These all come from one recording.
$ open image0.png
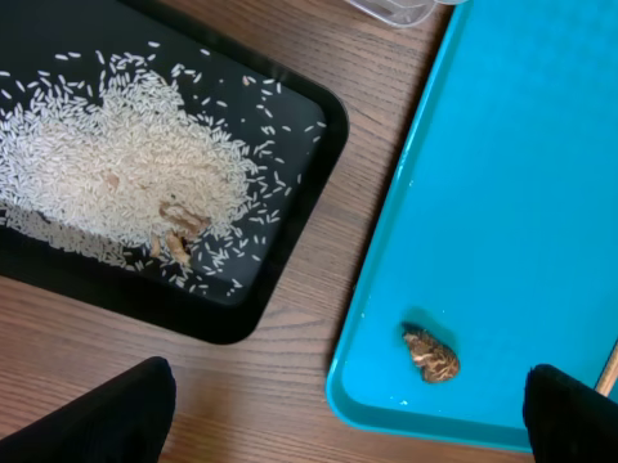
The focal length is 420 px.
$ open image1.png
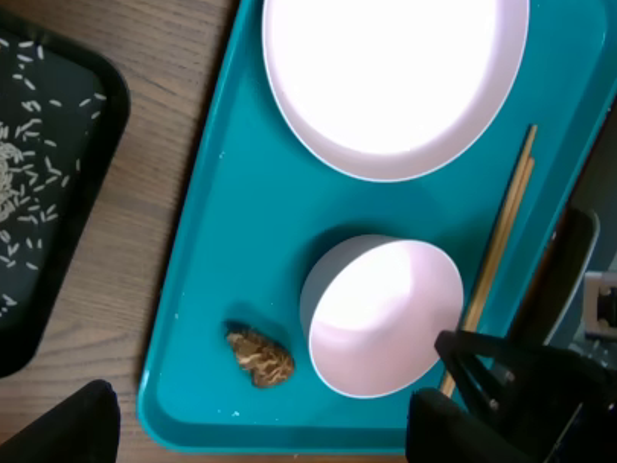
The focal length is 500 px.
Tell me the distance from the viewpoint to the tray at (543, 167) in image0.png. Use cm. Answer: 30.6 cm.
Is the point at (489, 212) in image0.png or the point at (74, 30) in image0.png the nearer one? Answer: The point at (74, 30) in image0.png.
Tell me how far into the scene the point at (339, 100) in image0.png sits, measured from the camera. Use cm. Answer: 27.9 cm.
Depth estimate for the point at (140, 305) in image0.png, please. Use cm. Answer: 30.6 cm.
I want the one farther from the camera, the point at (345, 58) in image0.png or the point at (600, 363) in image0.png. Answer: The point at (600, 363) in image0.png.
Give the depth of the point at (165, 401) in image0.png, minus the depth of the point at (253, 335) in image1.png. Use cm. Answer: -25.1 cm.
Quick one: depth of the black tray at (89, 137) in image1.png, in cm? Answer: 27.0 cm.
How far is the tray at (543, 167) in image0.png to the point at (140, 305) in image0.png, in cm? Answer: 31.5 cm.
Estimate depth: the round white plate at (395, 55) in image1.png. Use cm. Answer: 32.7 cm.
